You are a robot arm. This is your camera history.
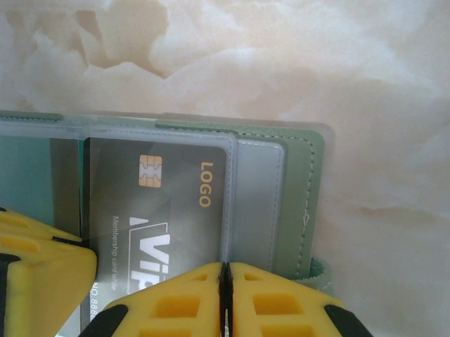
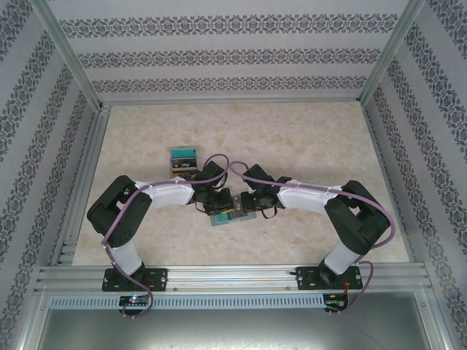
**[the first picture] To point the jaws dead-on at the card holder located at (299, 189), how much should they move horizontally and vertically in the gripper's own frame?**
right: 23 millimeters and up: 29 millimeters

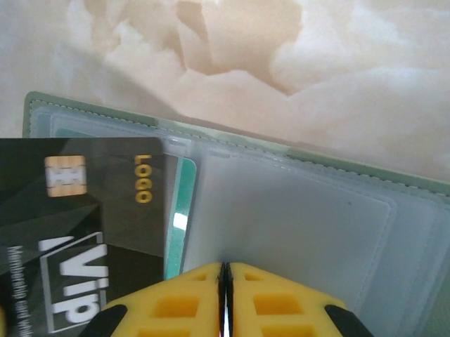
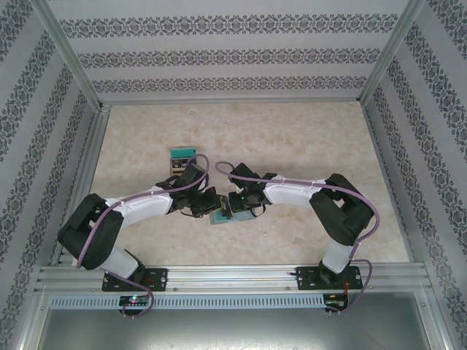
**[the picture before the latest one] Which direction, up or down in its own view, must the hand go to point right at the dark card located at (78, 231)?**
up

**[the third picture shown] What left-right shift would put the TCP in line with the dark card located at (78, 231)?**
left: 44 millimeters

